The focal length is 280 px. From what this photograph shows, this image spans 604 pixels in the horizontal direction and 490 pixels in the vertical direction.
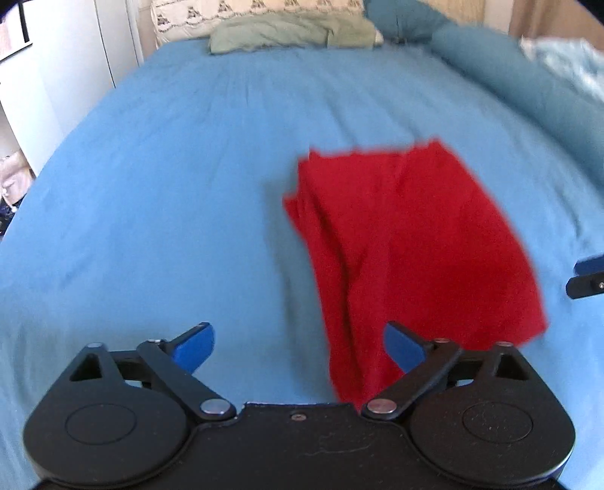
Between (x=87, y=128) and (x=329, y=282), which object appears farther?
(x=87, y=128)

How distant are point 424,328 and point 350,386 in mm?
64

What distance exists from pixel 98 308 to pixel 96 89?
1022 mm

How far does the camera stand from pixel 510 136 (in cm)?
42.9

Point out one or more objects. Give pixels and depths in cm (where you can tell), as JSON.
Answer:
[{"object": "wide blue bedsheet", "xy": [159, 196], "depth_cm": 28.5}, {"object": "folded red fabric garment", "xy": [412, 241]}]

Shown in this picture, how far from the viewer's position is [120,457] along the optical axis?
1.47 inches

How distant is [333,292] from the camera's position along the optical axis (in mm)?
209

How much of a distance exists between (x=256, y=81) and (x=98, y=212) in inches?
17.41

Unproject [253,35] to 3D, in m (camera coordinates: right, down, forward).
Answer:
(-0.161, -0.783, 0.726)

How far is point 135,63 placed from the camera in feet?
3.14

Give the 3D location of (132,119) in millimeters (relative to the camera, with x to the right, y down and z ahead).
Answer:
(-319, -271, 415)

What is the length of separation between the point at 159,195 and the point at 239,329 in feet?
0.62

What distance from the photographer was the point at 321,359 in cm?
18.9

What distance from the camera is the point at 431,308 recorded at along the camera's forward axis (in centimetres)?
18.3

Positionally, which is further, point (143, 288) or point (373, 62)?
point (373, 62)

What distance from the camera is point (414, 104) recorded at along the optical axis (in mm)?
467

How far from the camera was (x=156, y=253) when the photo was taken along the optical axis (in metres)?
0.24

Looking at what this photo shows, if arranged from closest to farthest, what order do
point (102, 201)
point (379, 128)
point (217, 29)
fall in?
point (102, 201), point (379, 128), point (217, 29)
